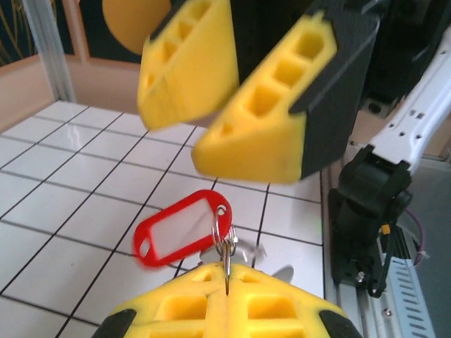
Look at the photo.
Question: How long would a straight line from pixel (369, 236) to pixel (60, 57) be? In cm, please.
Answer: My estimate is 84.0 cm.

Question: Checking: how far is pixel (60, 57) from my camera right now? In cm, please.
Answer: Somewhere near 77.4 cm.

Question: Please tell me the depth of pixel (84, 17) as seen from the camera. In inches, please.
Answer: Close to 27.9 in.

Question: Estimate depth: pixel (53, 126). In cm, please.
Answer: Around 67.9 cm.

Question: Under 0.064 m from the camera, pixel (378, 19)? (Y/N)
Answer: N

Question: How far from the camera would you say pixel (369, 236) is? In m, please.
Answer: Close to 0.428 m.

